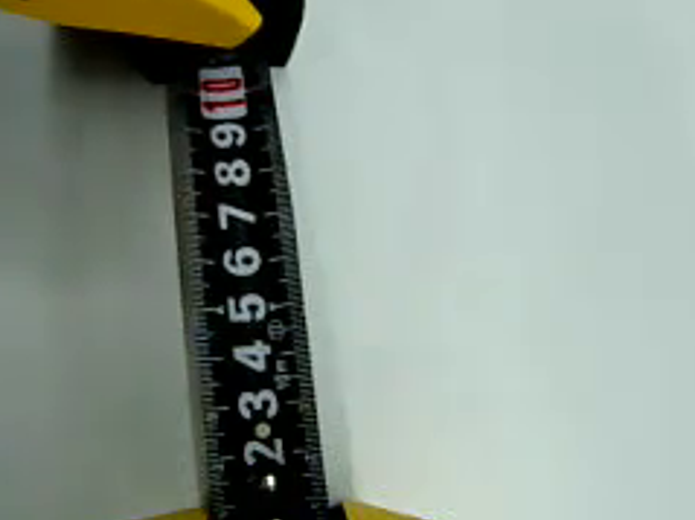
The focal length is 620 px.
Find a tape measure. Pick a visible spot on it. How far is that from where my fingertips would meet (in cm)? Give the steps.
Where the fingertips would meet: at (295, 483), depth ≈ 12.5 cm
Tape measure: at (242, 277), depth ≈ 12.1 cm
Forward = object depth − fingertip depth = 12.1 − 12.5 = -0.4 cm
Right of the fingertips ≈ -1.1 cm
Down from the fingertips ≈ -4.7 cm
Distance = √(forward² + right² + down²) = √((-0.4)² + (-1.1)² + (-4.7)²) = 4.8 cm
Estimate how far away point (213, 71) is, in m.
0.132
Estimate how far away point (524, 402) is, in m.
0.128
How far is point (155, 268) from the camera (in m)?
0.140
